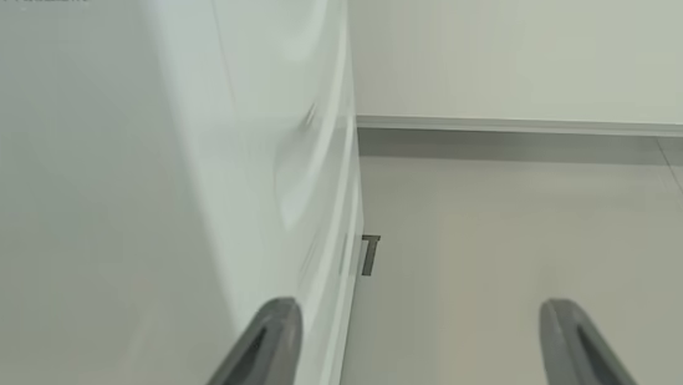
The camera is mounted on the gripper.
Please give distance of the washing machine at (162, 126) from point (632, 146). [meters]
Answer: 0.920
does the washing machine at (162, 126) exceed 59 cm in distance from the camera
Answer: no
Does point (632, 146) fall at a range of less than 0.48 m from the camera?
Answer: no
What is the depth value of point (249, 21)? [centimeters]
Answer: 32.5
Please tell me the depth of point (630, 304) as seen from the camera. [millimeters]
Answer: 652
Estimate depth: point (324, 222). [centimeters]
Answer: 52.2
